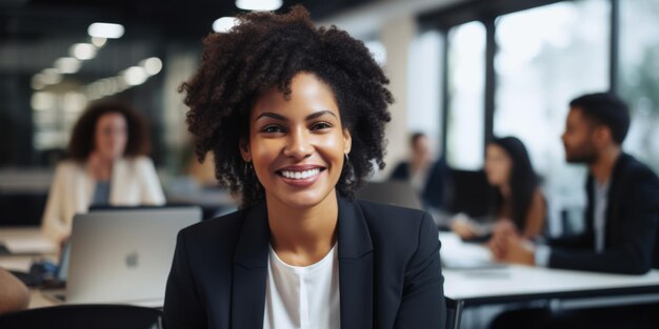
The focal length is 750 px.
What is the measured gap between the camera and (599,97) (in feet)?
10.6

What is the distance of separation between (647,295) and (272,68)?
2335mm

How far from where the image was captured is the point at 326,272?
5.59 ft

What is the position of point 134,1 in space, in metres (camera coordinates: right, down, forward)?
(-2.12, -1.77, 8.14)

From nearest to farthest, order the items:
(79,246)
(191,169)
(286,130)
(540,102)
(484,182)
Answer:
(286,130), (79,246), (484,182), (540,102), (191,169)

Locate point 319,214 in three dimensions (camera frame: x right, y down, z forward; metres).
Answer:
(-0.02, 0.11, 1.70)

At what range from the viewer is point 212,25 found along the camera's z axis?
9.16m

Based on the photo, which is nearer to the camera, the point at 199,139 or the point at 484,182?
the point at 199,139

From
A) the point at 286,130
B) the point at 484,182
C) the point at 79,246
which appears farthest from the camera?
the point at 484,182

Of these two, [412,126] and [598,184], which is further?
[412,126]

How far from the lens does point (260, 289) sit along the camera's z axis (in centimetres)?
163

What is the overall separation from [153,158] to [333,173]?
27.7 feet

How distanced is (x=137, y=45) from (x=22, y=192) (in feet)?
7.52

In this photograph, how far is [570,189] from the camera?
6707mm

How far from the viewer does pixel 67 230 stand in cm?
394

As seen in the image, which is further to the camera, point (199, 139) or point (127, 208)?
point (127, 208)

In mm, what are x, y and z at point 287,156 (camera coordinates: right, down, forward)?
(-88, -18, 1581)

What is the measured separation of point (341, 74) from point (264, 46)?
190 millimetres

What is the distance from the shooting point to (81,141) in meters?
4.20

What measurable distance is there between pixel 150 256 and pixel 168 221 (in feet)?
0.44

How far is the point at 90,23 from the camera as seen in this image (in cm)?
906

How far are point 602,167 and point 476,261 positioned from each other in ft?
2.21

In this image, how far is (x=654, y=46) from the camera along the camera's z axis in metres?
5.58
